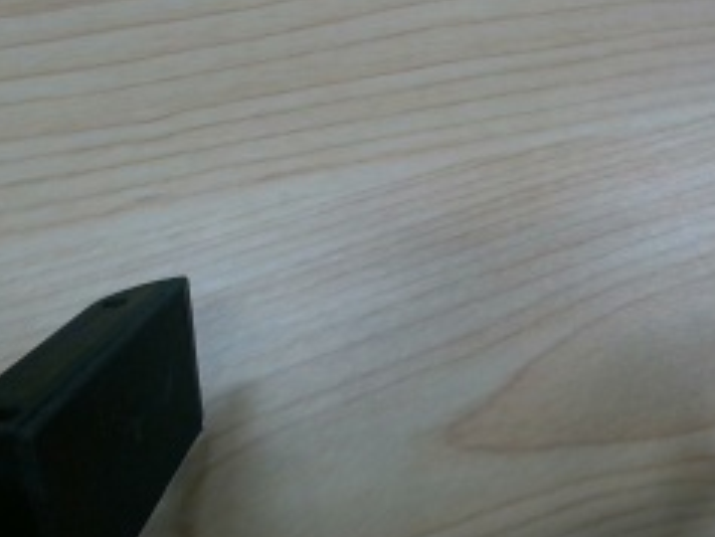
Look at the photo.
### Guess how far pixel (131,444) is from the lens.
Approx. 3 in

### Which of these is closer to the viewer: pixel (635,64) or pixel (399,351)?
Pixel (399,351)

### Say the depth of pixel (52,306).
Approx. 5 in

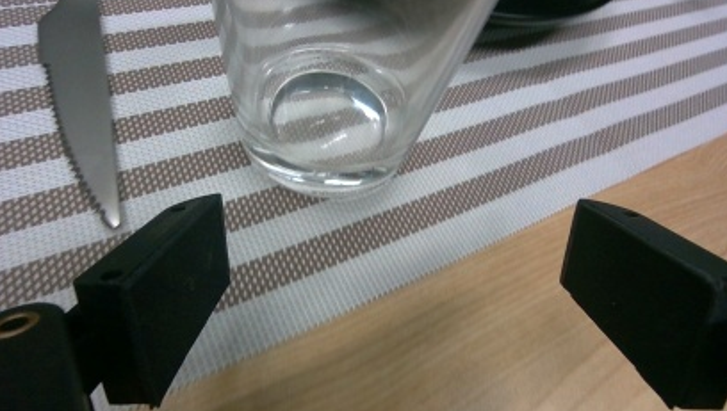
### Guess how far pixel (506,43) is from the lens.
Approx. 8 in

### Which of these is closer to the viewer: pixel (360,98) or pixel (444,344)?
Pixel (444,344)

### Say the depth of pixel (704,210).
Approx. 7 in

